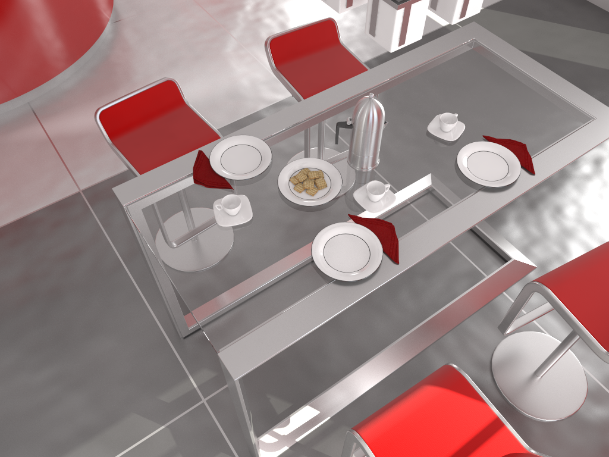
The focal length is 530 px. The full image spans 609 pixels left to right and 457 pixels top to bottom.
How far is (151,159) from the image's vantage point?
2.19 metres

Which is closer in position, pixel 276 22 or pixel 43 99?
pixel 43 99

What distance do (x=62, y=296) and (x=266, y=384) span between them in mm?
1131

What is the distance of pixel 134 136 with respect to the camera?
2.27 m

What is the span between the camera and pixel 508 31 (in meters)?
4.02

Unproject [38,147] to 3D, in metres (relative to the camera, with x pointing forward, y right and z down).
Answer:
(3.27, -1.65, -0.50)

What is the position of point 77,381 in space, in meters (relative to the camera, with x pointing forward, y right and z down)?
(2.38, -1.03, 0.69)

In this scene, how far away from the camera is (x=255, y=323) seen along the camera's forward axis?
1.46 metres

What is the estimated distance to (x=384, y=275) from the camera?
5.09 ft

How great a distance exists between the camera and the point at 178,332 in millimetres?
2463

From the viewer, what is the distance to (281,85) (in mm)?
3627

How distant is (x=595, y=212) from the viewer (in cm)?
297

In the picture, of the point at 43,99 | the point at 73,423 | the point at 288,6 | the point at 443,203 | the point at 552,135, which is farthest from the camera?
the point at 288,6

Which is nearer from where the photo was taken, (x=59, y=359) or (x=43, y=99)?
(x=59, y=359)

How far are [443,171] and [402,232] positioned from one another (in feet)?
1.01

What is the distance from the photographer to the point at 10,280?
8.86 feet

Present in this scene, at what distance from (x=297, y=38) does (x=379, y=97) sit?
761 millimetres

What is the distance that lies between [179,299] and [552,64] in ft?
10.0

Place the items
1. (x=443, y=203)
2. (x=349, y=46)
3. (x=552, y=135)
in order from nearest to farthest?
(x=443, y=203) → (x=552, y=135) → (x=349, y=46)

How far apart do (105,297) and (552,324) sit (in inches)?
86.8

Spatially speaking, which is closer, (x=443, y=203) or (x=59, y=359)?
(x=443, y=203)

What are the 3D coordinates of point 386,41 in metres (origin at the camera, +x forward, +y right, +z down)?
(1.23, 0.19, -0.44)

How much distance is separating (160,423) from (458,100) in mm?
1815
